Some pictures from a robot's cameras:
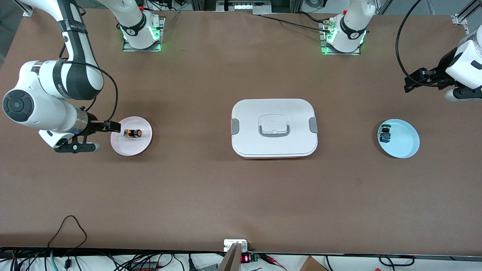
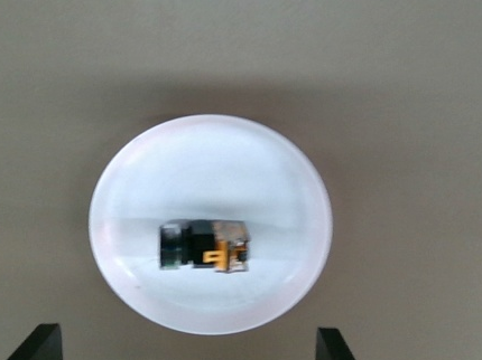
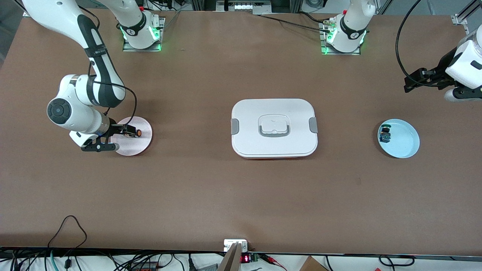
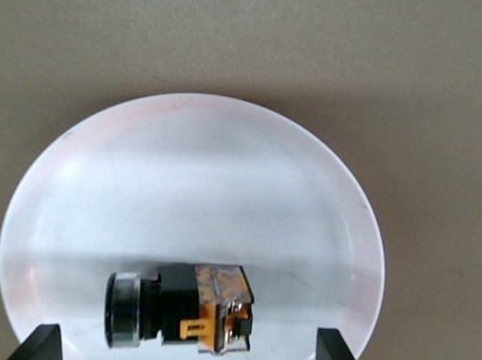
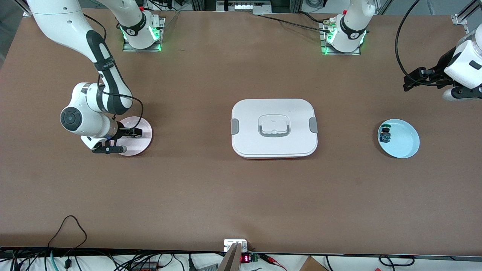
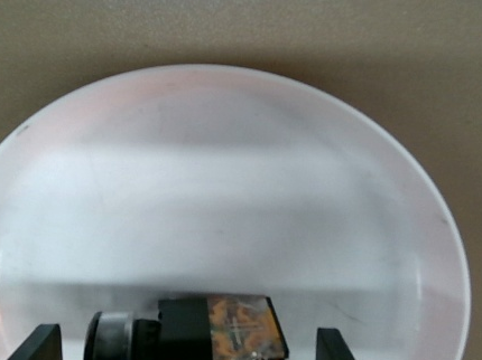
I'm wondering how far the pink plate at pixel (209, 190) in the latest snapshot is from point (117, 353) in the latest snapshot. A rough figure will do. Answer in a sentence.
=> They're about 63 mm apart.
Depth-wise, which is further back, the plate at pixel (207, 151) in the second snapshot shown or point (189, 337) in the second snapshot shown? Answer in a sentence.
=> That would be point (189, 337) in the second snapshot shown.
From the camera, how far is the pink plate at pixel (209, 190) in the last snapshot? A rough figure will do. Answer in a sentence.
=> Its depth is about 156 mm.
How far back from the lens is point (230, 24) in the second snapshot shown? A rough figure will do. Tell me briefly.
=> Roughly 304 mm from the viewpoint.
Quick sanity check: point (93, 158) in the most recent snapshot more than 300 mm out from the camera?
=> No
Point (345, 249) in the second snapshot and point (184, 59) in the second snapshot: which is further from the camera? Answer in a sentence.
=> Point (345, 249) in the second snapshot is the more distant one.
